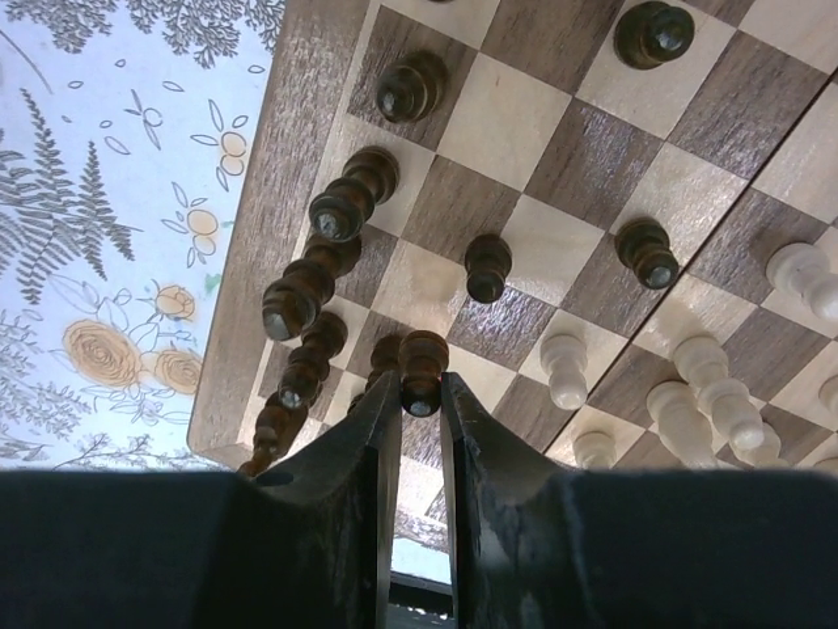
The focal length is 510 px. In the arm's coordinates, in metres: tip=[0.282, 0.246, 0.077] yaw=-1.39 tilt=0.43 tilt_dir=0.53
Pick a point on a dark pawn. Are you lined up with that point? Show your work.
Dark pawn: at (642, 243)
Where the gripper would land: (418, 386)
Gap right in the picture ≈ 0.063 m
Gap up in the picture ≈ 0.037 m
Picture right, in the arm's axes = (cos(yaw), sin(yaw)) = (cos(-1.39), sin(-1.39)) = (0.180, -0.984)
Picture up, in the arm's axes = (-sin(yaw), cos(yaw)) = (0.984, 0.180)
Move = gap right × picture right + gap up × picture up = 0.063 × (0.180, -0.984) + 0.037 × (0.984, 0.180) = (0.048, -0.055) m
New position = tip + move = (0.282, 0.246) + (0.048, -0.055) = (0.330, 0.191) m
Length of the move = √(0.048² + (-0.055)²) = 0.073 m
Lined up (within 0.02 m)? 0.073 ≥ 0.02, so no
